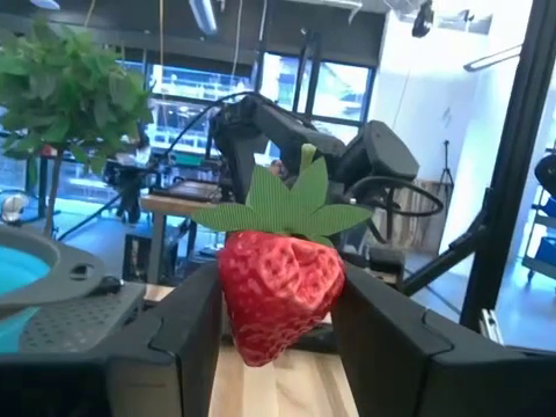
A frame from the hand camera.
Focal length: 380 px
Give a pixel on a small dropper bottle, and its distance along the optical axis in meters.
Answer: not found
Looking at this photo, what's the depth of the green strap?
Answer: green strap not visible
Estimate the camera's range to pixel (173, 271).
Answer: 2.55 m
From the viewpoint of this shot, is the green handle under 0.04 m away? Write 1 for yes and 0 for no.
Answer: can't see any green handle
